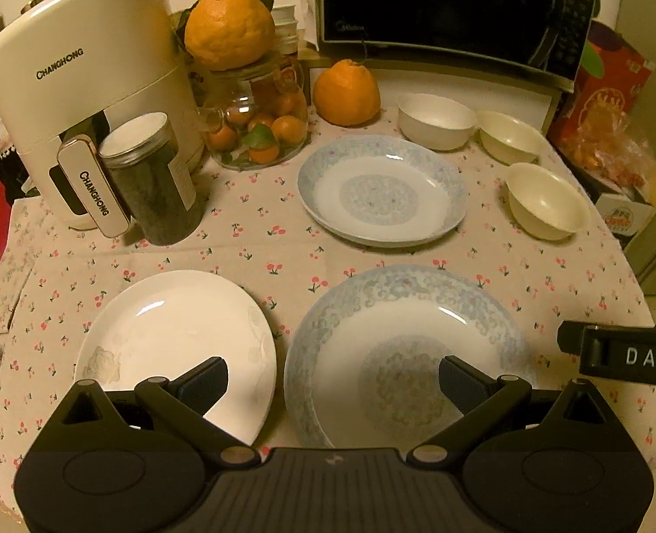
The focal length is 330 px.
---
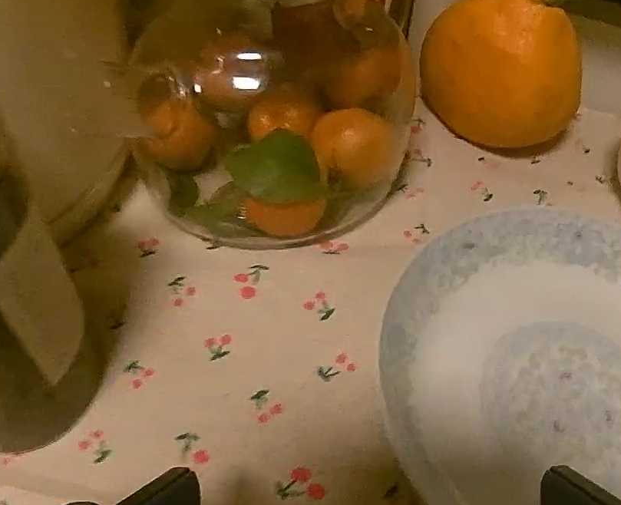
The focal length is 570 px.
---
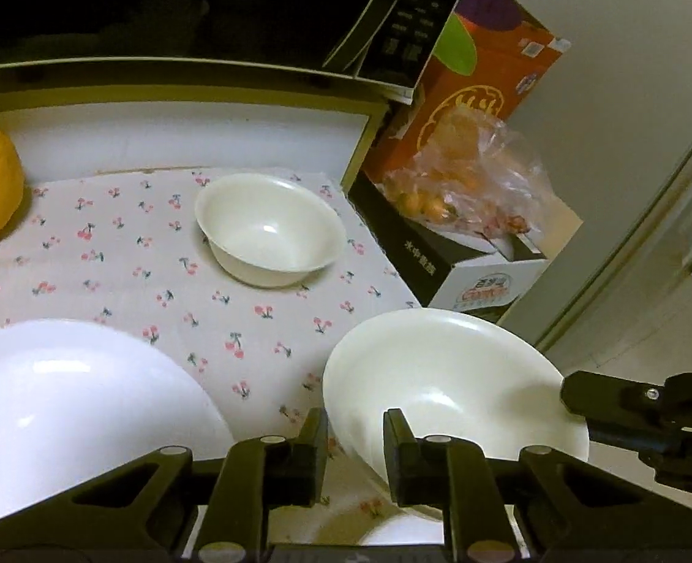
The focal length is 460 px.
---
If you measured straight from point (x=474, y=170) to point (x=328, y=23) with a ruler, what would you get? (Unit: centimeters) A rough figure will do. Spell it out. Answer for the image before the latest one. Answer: eleven centimetres
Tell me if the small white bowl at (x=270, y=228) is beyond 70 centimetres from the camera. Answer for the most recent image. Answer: no
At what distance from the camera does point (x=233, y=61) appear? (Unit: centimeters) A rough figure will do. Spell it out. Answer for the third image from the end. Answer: twenty-five centimetres
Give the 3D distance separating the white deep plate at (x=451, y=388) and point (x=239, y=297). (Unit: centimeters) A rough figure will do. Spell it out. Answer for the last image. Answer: fifteen centimetres
